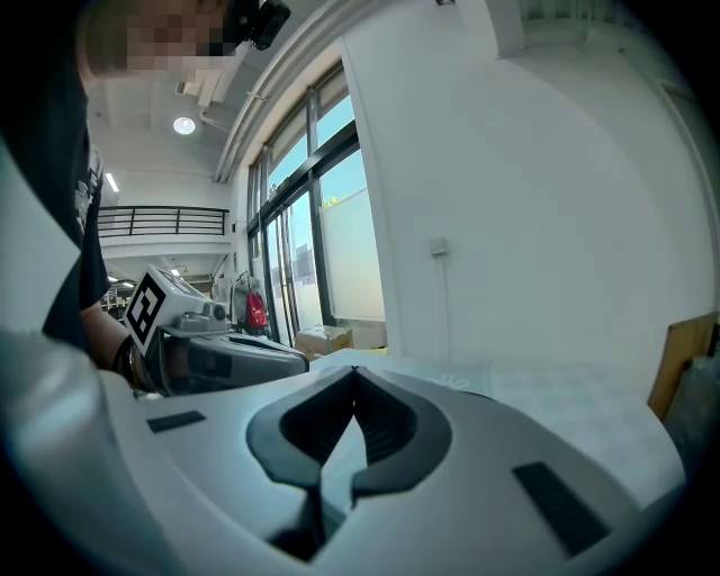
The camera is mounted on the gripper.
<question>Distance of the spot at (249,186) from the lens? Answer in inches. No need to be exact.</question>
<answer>Roughly 140 in from the viewpoint.</answer>
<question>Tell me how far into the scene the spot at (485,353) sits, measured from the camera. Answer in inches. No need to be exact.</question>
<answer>Close to 27 in.</answer>
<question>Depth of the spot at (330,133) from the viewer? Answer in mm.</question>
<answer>1741 mm.</answer>
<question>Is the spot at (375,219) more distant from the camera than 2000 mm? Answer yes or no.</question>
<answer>No</answer>
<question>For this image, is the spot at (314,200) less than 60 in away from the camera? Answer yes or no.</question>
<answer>No</answer>
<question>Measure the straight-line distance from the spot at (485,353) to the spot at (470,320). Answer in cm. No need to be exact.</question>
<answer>I'd say 19 cm.</answer>
